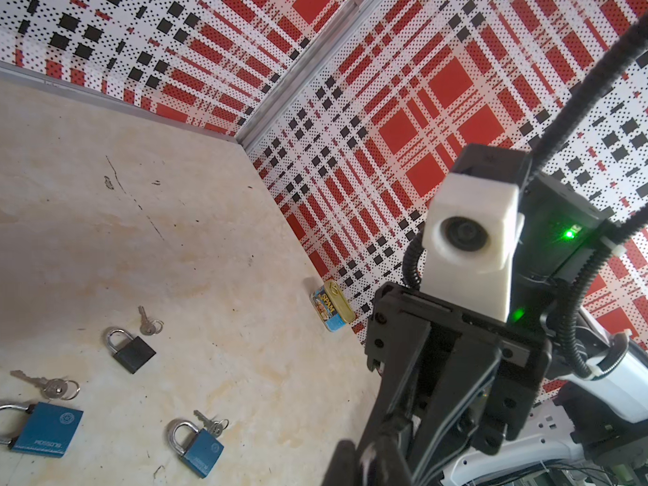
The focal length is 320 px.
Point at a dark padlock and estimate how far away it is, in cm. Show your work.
Pixel: (133, 353)
Edges: (108, 329), (144, 363)
Size in the image = sqrt((144 - 108)^2 + (363 - 329)^2) = 50 px
Physical size: about 5.3 cm
Distance from the camera = focal length * physical size / size in the image = 320 * 5.3 / 50 = 33.9 cm
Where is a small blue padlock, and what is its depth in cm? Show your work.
Pixel: (202, 452)
Edges: (171, 425), (214, 463)
Size in the image = sqrt((214 - 171)^2 + (463 - 425)^2) = 57 px
Physical size: about 6.4 cm
Distance from the camera = focal length * physical size / size in the image = 320 * 6.4 / 57 = 35.9 cm
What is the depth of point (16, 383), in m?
0.281
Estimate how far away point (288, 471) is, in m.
0.449
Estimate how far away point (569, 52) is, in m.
0.595
